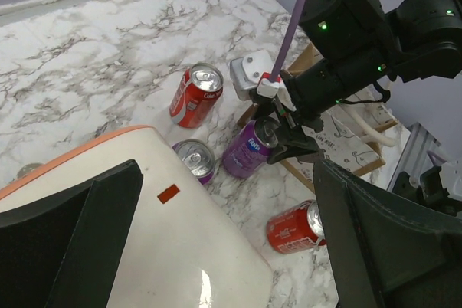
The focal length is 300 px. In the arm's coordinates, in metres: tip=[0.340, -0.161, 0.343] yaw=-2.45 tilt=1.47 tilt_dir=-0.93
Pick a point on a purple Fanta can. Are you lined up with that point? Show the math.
Purple Fanta can: pixel (249, 151)
Spot straight below the gripper: (182, 214)
Gap right in the image ≈ 0.123 m
Gap up in the image ≈ 0.150 m
Image right, in the arm's axes = (cos(yaw), sin(yaw)) = (cos(-2.45), sin(-2.45)) = (-0.770, -0.638)
Image up, in the arm's axes = (-sin(yaw), cos(yaw)) = (0.638, -0.770)
Move = gap right × image right + gap up × image up = 0.123 × (-0.770, -0.638) + 0.150 × (0.638, -0.770) = (0.001, -0.194) m
Target = tip + move = (0.340, -0.161) + (0.001, -0.194) = (0.341, -0.355) m
Length of the move = √(0.001² + (-0.194)²) = 0.194 m
Lined up (within 0.02 m)? 0.194 ≥ 0.02, so no
